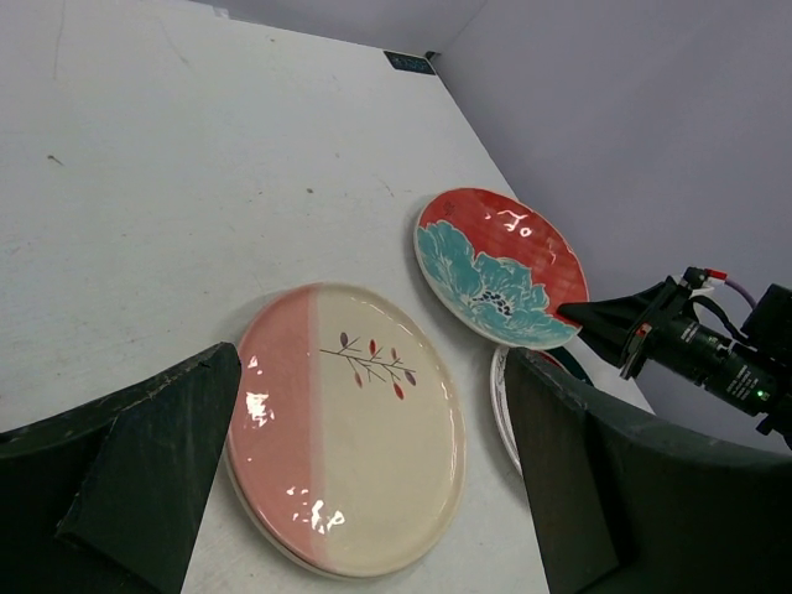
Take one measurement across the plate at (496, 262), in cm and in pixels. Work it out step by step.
Actual size ≈ 21.5 cm
Opposite edges: (433, 200), (571, 338)
Size in the image = √((571 - 433)² + (338 - 200)²) = 195 px
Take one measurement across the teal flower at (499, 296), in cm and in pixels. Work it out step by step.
Actual size ≈ 19.3 cm
Opposite edges: (417, 250), (571, 337)
Size in the image = √((571 - 417)² + (337 - 250)²) = 177 px
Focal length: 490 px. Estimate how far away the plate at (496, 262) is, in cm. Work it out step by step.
Depth = focal length · actual size / size in the image = 490 · 21.5 / 195 = 54.0 cm
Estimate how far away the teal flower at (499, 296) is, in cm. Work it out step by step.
Depth = focal length · actual size / size in the image = 490 · 19.3 / 177 = 53.4 cm
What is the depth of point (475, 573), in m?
0.379
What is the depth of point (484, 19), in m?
0.768
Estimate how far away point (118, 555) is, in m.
0.086
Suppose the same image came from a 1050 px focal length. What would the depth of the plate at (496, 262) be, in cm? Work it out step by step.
Depth = focal length · actual size / size in the image = 1050 · 21.5 / 195 = 115.8 cm
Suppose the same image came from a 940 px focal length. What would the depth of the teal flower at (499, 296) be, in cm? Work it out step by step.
Depth = focal length · actual size / size in the image = 940 · 19.3 / 177 = 102.5 cm
